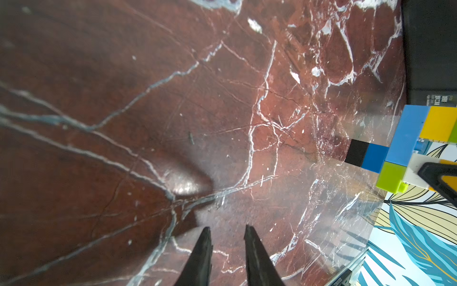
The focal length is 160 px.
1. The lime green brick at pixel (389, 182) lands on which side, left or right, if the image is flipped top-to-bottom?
Right.
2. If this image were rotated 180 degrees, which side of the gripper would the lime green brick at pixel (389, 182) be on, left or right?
Left.
